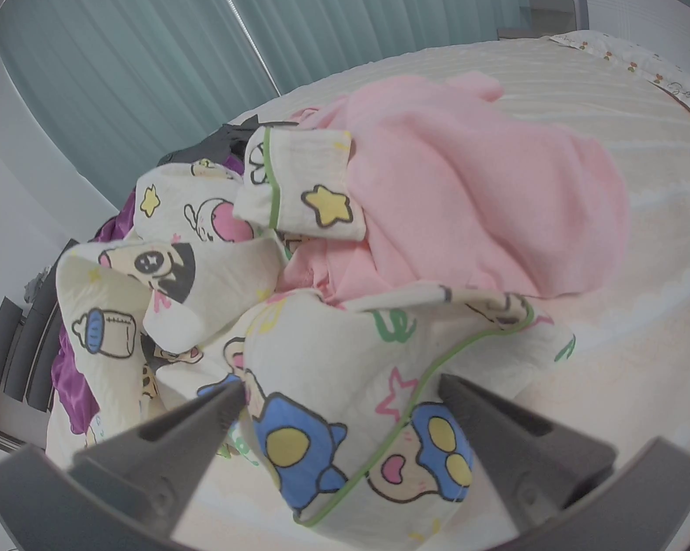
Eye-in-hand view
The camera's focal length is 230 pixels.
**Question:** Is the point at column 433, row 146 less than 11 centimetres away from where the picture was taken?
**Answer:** yes

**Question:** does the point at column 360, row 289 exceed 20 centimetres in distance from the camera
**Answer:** no

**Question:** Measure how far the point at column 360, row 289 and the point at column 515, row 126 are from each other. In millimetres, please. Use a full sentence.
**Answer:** The distance of the point at column 360, row 289 from the point at column 515, row 126 is about 89 millimetres.

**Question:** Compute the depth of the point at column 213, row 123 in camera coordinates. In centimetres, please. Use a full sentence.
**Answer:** The range from the camera to the point at column 213, row 123 is 103.1 centimetres.

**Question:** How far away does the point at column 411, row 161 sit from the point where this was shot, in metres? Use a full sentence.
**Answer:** Looking through the camera, the point at column 411, row 161 is about 0.078 metres away.

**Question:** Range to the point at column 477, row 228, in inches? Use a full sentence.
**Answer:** Along the camera's viewing axis, the point at column 477, row 228 is 3.1 inches out.

